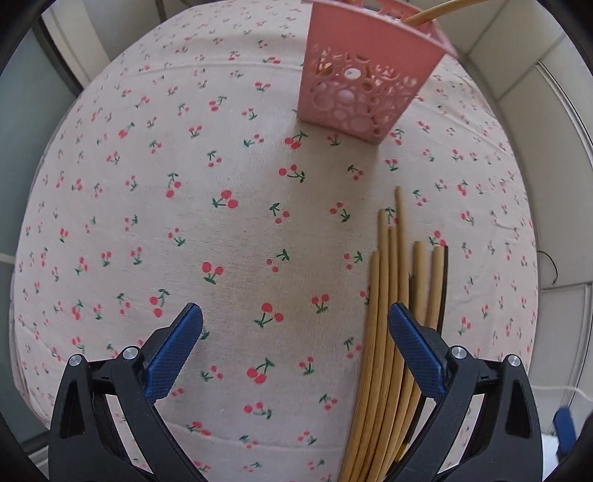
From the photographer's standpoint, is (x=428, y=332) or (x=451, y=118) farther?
(x=451, y=118)

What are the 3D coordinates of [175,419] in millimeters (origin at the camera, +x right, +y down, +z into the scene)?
(-82, 122, 104)

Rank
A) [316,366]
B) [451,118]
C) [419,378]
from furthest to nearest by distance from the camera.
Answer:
[451,118]
[316,366]
[419,378]

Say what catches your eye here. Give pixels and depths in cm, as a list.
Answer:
- pink perforated basket (365,82): 10.5 cm
- cherry-print tablecloth (185,223): 13.3 cm

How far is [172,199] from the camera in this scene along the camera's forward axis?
13.5 cm

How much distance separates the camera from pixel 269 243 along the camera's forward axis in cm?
13.6

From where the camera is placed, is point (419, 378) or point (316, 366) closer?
point (419, 378)

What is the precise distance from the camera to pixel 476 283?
0.145 meters

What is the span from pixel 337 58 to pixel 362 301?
0.474 ft

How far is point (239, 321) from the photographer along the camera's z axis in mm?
125

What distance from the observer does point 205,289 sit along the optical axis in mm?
126

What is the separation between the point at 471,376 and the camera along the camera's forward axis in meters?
0.049

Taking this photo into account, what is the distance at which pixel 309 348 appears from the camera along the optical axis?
0.412 feet

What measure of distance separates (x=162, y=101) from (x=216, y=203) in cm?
12.4

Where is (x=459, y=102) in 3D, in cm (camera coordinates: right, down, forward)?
(20.3, -17.4, 19.0)

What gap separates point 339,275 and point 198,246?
3.46 inches

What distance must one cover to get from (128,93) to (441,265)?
0.330 m

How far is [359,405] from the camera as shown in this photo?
0.388ft
